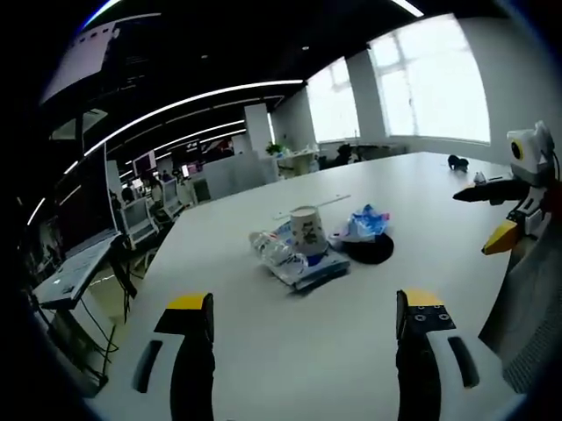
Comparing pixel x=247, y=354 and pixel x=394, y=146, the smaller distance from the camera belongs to pixel x=247, y=354.
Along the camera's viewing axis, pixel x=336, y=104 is 3.32 meters out.
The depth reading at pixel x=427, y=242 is 0.32 meters.
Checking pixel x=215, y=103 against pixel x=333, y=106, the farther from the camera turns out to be pixel x=215, y=103.
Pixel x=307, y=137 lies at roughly 4.74 meters from the camera.
